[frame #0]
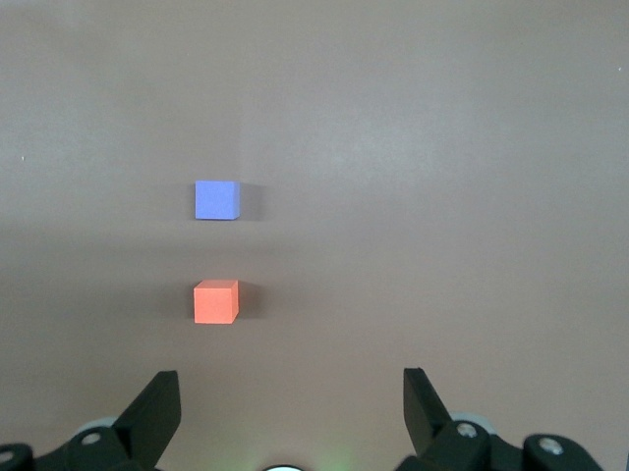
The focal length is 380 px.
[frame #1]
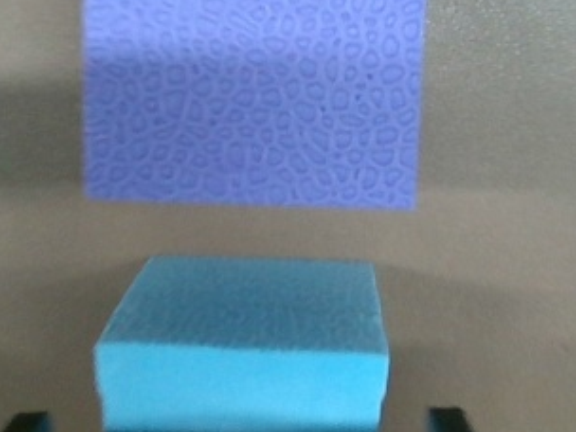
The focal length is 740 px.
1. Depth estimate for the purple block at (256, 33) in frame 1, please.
~0.119 metres
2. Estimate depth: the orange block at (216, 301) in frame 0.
~0.624 metres
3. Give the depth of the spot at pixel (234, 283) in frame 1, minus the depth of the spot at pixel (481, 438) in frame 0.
0.069 metres
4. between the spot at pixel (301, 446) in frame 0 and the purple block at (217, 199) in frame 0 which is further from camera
the spot at pixel (301, 446) in frame 0
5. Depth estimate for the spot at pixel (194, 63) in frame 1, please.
~0.120 metres
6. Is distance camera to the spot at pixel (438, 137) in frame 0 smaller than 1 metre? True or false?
true
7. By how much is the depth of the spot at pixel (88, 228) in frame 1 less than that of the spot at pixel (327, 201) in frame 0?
0.472 metres
